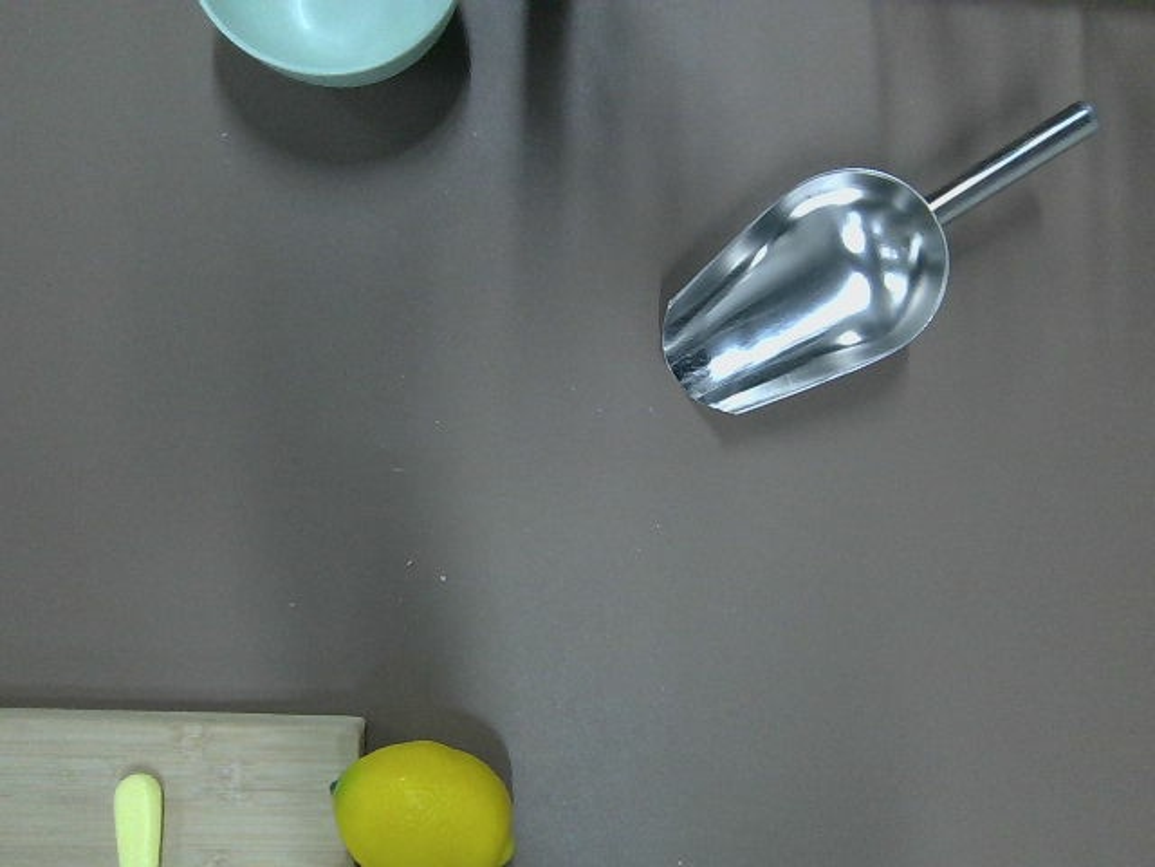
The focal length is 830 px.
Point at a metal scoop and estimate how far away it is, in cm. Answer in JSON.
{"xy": [832, 280], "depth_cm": 42.9}
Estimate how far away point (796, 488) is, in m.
0.453
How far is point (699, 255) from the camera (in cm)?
45.4
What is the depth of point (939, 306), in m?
0.459
